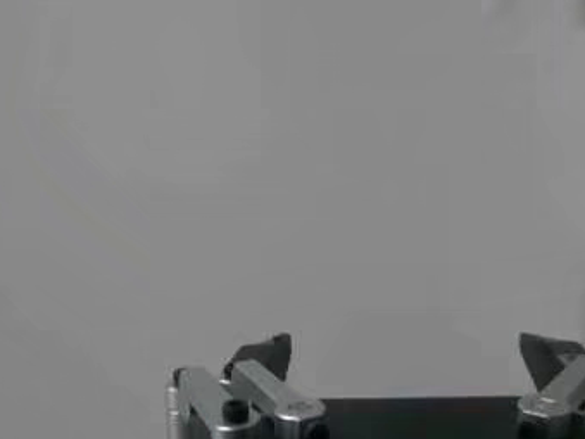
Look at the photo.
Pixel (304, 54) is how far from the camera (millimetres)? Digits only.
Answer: 655
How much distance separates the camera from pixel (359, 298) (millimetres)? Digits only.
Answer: 683
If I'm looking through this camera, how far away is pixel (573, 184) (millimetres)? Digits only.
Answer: 604
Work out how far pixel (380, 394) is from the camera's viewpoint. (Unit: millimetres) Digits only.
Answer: 691
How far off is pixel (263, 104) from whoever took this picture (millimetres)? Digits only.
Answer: 676
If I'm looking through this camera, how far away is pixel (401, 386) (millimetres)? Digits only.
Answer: 686
